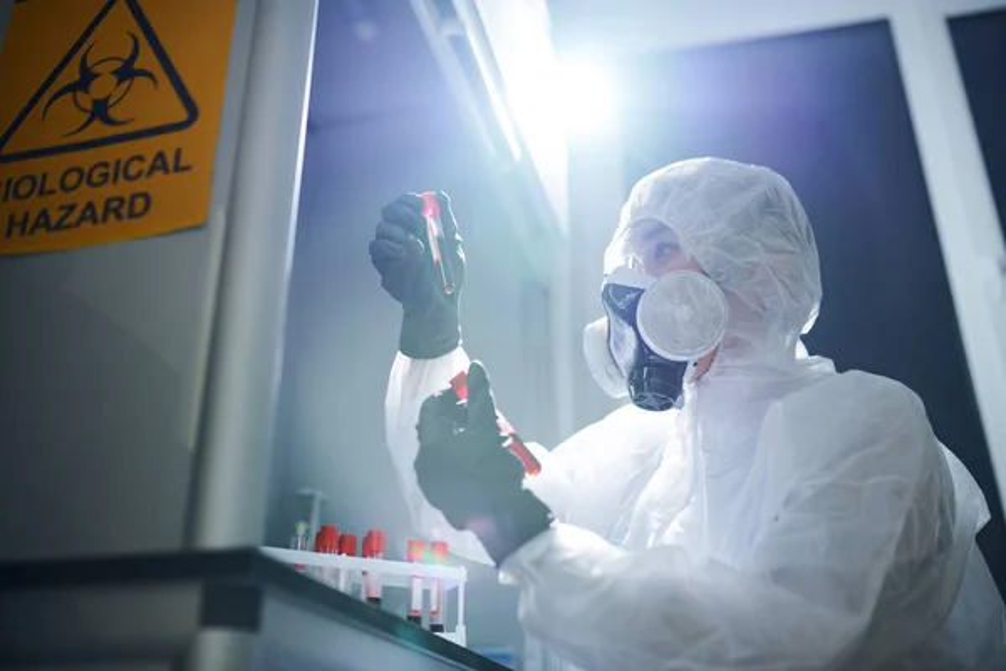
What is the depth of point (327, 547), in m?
1.027
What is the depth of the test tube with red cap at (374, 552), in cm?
100.3
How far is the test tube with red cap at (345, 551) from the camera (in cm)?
102.6
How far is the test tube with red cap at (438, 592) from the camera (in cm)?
109.9
